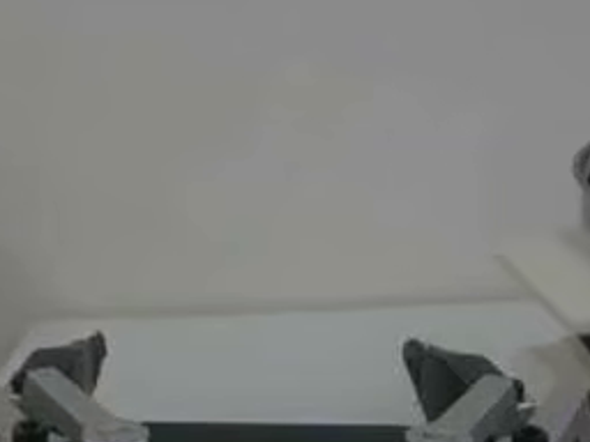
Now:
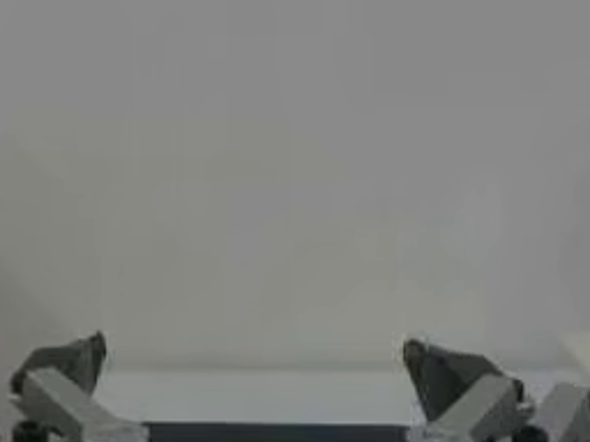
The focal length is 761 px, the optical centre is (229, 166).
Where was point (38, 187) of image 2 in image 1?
[2, 142]
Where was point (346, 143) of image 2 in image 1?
[305, 90]
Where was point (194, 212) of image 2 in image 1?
[158, 162]
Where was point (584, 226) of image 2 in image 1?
[535, 164]
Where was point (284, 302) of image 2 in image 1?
[248, 247]
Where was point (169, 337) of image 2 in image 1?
[137, 285]
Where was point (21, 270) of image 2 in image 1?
out of view
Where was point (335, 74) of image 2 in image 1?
[292, 22]
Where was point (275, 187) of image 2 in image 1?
[236, 135]
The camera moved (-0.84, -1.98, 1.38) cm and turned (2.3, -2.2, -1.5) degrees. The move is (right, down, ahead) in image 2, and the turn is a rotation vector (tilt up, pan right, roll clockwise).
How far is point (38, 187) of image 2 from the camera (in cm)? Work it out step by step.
Same point in image 1: (2, 142)
Lens distortion: small
Corrected for the turn = (2, 142) rotated by (-2.3, 2.2, 1.5) degrees = (34, 167)
Disparity in y = 167 - 187 = -20 px
Pixels from centre = 167 - 166 = 1 px
Depth = (focal length × move down - pixels from centre × move ahead) / disparity = (761 × (-1.98) - 1 × 1.38) / (-20) = (-1506.78 - 1.38) / (-20) = -1508.16 / (-20) = 75.4 cm
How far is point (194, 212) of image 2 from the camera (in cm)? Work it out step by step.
Same point in image 1: (158, 162)
Lens distortion: small
Corrected for the turn = (158, 162) rotated by (-2.3, 2.2, 1.5) degrees = (187, 191)
Disparity in y = 191 - 212 = -21 px
Pixels from centre = 191 - 166 = 25 px
Depth = (focal length × move down - pixels from centre × move ahead) / disparity = (761 × (-1.98) - 25 × 1.38) / (-21) = (-1506.78 - 34.5) / (-21) = -1541.28 / (-21) = 73.4 cm
